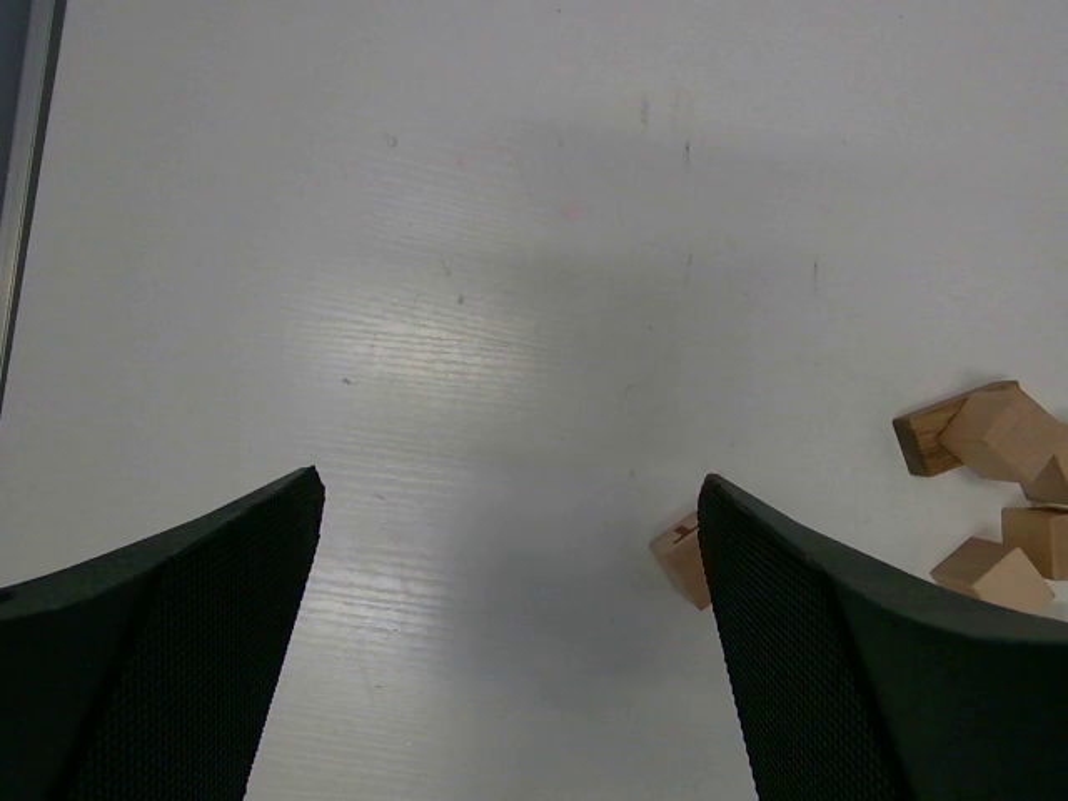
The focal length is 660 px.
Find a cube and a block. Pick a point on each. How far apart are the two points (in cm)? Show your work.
Cube: at (1037, 533), depth ≈ 30.4 cm
Block: at (988, 571), depth ≈ 29.4 cm
Gap across the image ≈ 3.3 cm
Depth gap = 30.4 - 29.4 = 1.0 cm
Total distance = √(gap across the image² + depth gap²) = √(3.3² + 1.0²) = 3.4 cm
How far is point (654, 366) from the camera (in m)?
0.314
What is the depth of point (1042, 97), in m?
0.331
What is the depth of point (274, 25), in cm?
30.7
